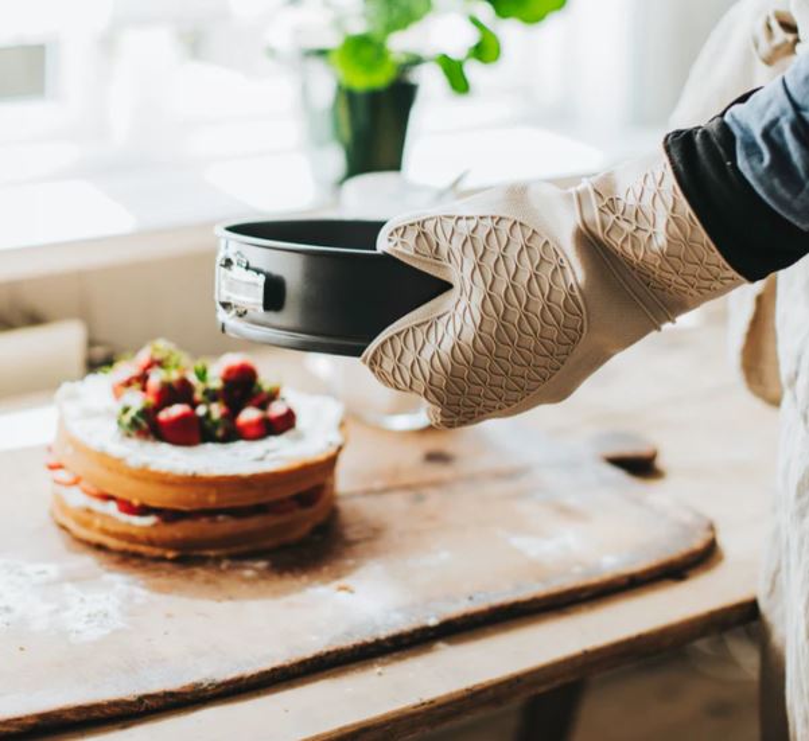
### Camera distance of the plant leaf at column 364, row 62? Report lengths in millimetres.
1869 millimetres from the camera.

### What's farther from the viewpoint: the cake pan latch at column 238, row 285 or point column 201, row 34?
I think point column 201, row 34.

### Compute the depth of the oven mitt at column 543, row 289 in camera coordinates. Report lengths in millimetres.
About 1284 millimetres from the camera.

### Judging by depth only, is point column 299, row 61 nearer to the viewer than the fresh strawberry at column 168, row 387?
nope

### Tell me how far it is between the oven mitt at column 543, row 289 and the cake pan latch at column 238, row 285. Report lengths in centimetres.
Straight line: 21.4 centimetres.

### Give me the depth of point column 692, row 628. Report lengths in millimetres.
Close to 1504 millimetres.

